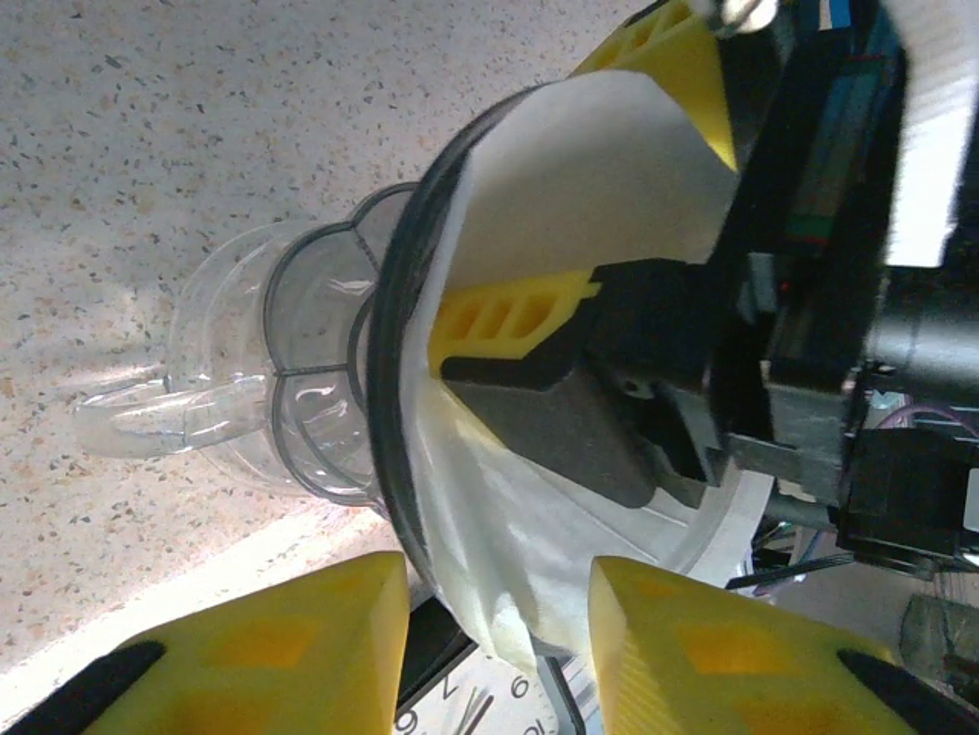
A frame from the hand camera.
fingers to the white coffee filter at (582, 169) how far Answer: roughly 73 millimetres
